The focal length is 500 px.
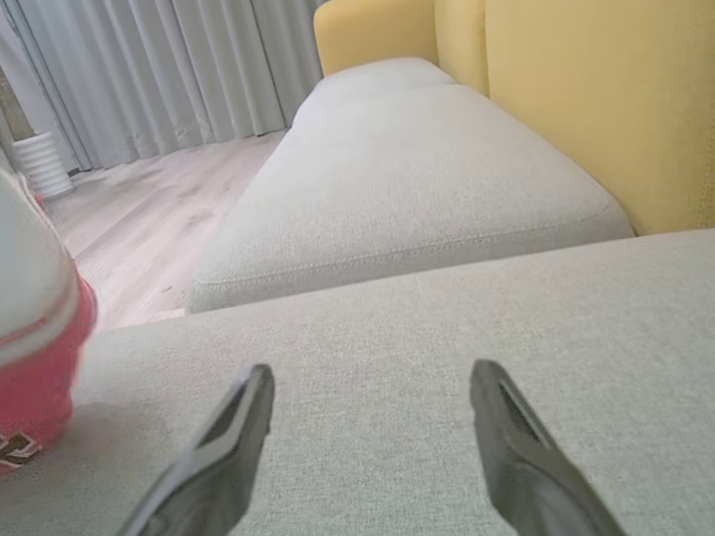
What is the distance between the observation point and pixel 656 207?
56.5 cm

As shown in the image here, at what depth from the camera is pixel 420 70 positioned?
1.923 metres

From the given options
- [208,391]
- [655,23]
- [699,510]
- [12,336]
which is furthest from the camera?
[655,23]

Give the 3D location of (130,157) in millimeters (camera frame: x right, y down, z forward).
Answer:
(-1671, -802, 3796)

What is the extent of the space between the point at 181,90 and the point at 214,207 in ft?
6.021

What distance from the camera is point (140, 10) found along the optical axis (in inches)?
134.97

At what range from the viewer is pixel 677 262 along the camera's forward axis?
0.358 meters

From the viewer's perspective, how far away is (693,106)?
1.629 feet

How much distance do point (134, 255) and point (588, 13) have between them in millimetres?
1598

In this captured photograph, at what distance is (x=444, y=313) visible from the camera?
0.344 metres

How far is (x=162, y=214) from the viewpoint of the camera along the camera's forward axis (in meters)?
2.251

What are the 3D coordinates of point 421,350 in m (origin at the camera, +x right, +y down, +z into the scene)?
(0.040, 0.051, 0.302)

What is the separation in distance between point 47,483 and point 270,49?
3.610m

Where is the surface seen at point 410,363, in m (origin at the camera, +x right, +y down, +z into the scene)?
(0.032, 0.057, 0.292)

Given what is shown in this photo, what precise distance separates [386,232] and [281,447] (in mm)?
377

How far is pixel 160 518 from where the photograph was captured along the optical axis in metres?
0.067

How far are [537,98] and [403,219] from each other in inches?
21.92

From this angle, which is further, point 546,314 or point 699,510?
point 546,314

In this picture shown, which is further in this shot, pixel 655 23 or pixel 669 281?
pixel 655 23

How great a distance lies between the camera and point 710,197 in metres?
0.507

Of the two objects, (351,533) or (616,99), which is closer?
(351,533)

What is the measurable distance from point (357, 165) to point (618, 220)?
0.383m

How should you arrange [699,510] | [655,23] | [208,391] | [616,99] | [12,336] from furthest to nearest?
[616,99]
[655,23]
[208,391]
[12,336]
[699,510]
